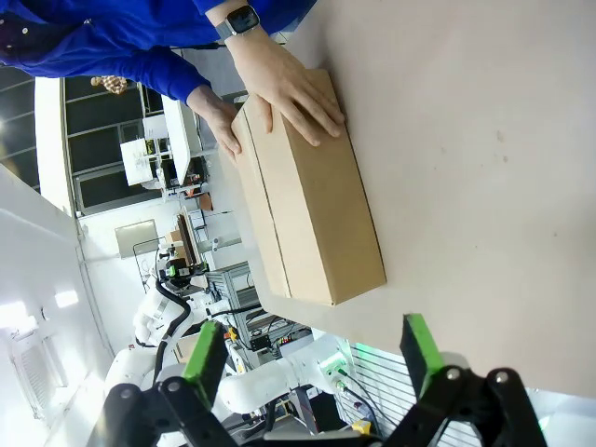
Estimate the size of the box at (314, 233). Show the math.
True size ≈ 27.0 cm
Edges: (283, 117), (334, 304)
Size in pixels = √((334 - 283)² + (304 - 117)²) = 194 px
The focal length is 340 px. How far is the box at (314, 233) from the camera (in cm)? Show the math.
Depth = focal length · true size / size in pixels = 340 · 27.0 / 194 = 47.3 cm
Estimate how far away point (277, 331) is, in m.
2.460
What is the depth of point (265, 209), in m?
0.590
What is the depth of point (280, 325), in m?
2.513
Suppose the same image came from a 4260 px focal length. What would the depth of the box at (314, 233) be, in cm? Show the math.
Depth = focal length · true size / size in pixels = 4260 · 27.0 / 194 = 592.9 cm
